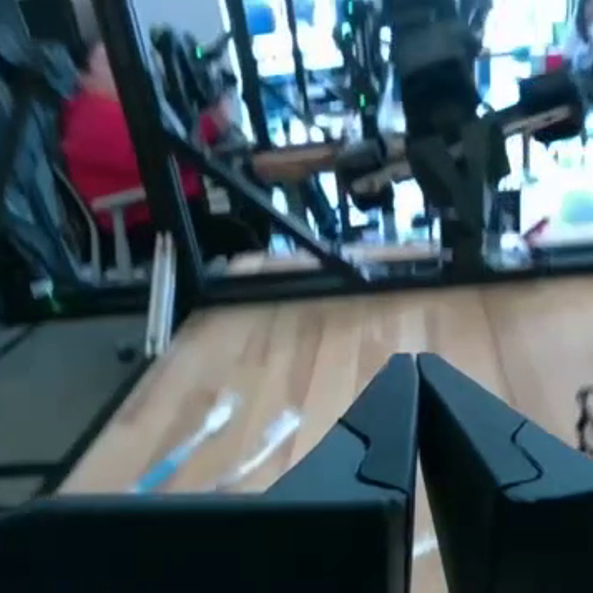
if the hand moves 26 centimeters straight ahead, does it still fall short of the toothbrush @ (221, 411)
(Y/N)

Y

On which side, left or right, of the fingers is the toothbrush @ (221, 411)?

left

